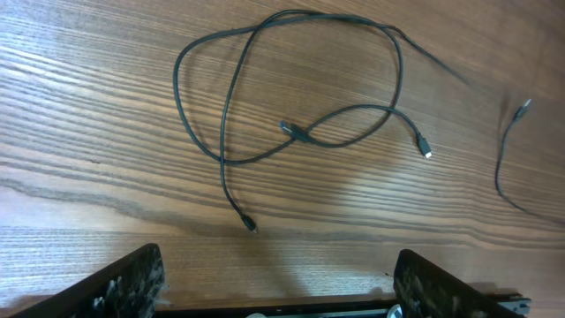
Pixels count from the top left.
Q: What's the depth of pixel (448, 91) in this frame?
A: 0.403 meters
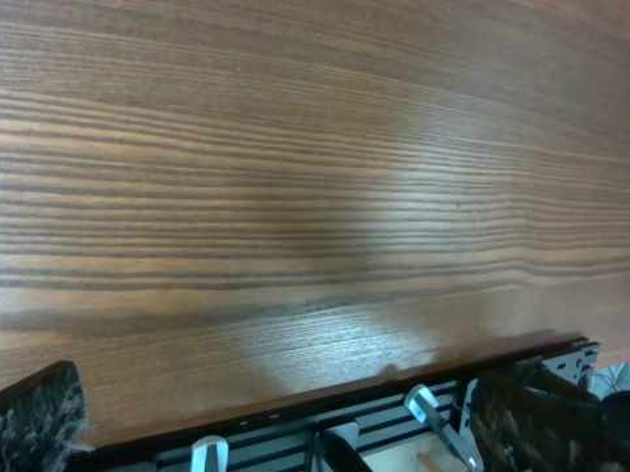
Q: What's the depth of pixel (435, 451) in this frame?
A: 0.459 meters
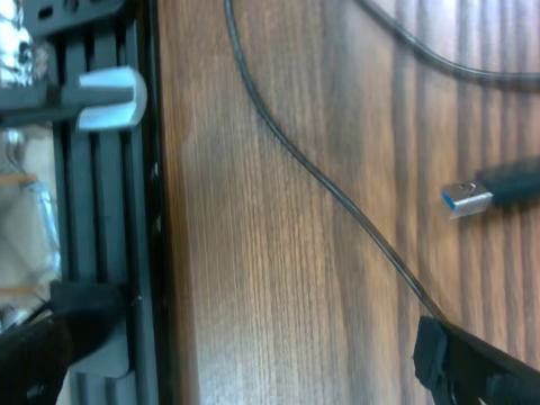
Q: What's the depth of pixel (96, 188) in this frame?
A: 0.183 meters
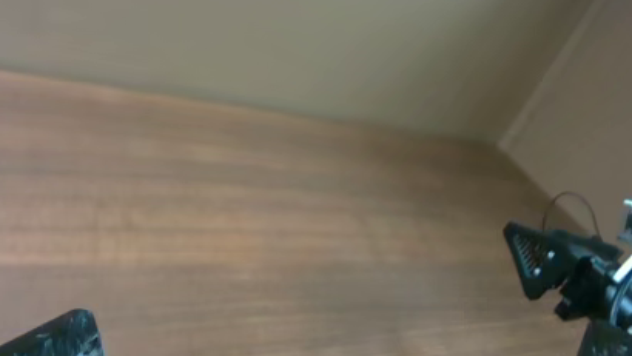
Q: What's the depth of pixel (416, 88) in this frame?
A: 1.047 meters
